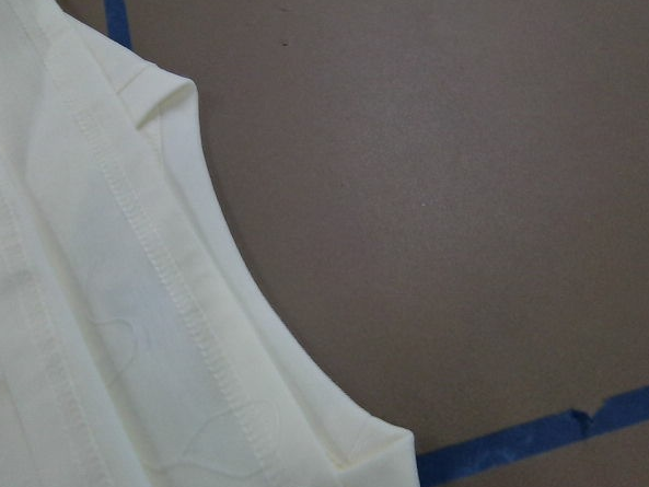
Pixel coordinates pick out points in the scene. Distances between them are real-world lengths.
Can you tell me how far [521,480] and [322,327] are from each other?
0.079m

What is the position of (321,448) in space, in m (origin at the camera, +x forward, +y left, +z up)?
(0.160, 0.001, -0.065)

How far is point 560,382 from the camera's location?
16.6cm

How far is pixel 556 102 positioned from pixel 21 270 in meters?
0.225

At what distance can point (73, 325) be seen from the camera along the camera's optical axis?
0.610 ft

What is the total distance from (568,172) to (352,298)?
3.91 inches

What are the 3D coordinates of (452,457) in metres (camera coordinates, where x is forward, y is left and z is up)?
(0.159, -0.041, -0.068)

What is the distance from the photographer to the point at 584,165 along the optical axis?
0.198 meters

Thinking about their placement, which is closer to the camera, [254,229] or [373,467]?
[373,467]

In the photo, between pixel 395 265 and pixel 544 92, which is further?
pixel 544 92

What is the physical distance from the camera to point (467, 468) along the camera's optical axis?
15.8cm

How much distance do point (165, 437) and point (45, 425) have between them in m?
0.042

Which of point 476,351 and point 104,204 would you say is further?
point 104,204

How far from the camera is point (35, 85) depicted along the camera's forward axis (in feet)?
0.762

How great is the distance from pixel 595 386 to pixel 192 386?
0.442ft

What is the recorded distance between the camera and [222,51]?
23.3cm

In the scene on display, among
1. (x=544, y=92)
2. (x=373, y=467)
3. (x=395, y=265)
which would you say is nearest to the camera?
(x=373, y=467)

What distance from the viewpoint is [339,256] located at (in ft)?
0.623

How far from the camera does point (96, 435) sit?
168 mm

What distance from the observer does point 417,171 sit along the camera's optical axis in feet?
0.663

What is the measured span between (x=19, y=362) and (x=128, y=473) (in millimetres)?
58

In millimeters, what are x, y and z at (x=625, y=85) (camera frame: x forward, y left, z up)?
(212, -127, 67)

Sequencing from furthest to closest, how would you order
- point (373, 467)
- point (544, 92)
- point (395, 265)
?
point (544, 92) → point (395, 265) → point (373, 467)
